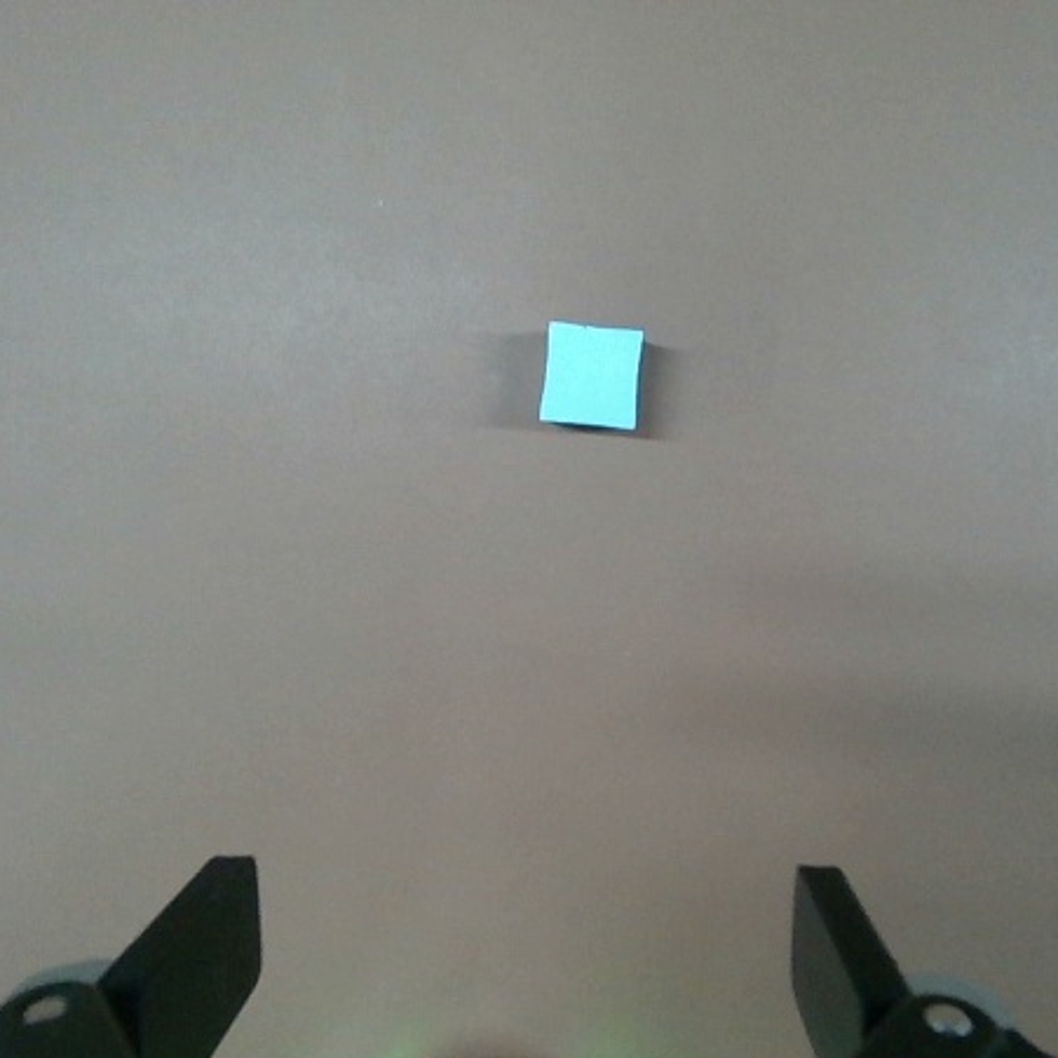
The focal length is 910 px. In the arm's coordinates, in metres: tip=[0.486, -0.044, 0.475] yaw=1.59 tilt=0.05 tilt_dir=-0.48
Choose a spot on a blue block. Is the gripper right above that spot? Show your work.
Blue block: at (589, 362)
Where the gripper would land: (585, 575)
Offset right in the picture: about 0.008 m
Offset up in the picture: about 0.139 m
Picture right, in the arm's axes = (cos(yaw), sin(yaw)) = (cos(1.59), sin(1.59)) = (-0.019, 1.000)
Picture up, in the arm's axes = (-sin(yaw), cos(yaw)) = (-1.000, -0.019)
Move = offset right * picture right + offset up * picture up = 0.008 * (-0.019, 1.000) + 0.139 * (-1.000, -0.019) = (-0.139, 0.005) m
Goal = tip + move = (0.486, -0.044) + (-0.139, 0.005) = (0.347, -0.039) m
Length of the move = sqrt((-0.139)^2 + 0.005^2) = 0.139 m
Lined up (within 0.02 m)? 0.139 >= 0.02, so no
